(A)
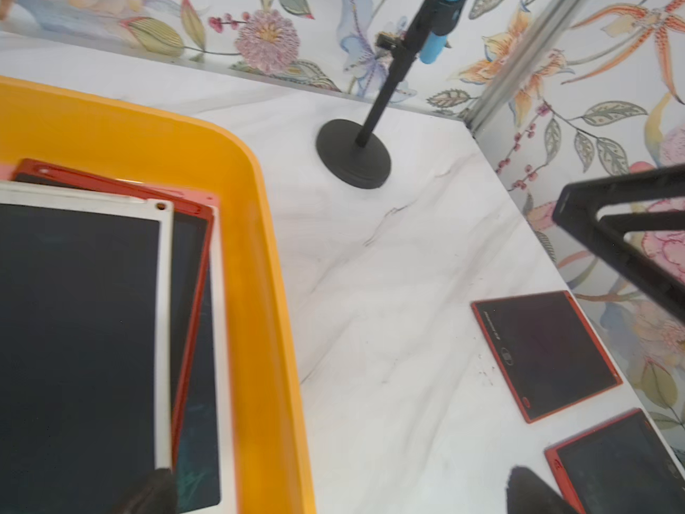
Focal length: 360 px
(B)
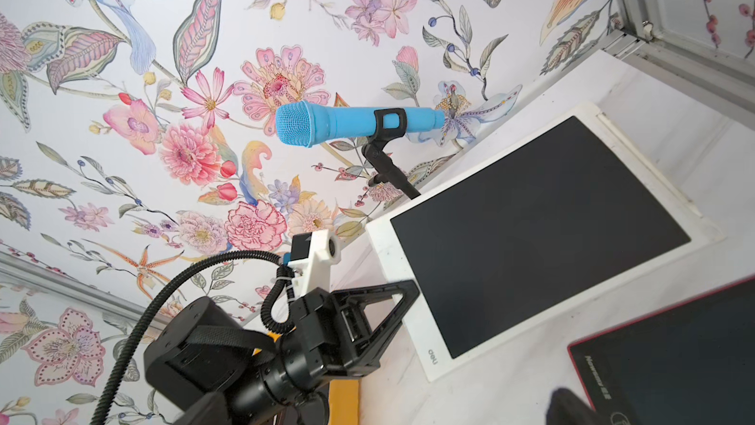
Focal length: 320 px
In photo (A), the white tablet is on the left.
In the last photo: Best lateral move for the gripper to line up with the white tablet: right.
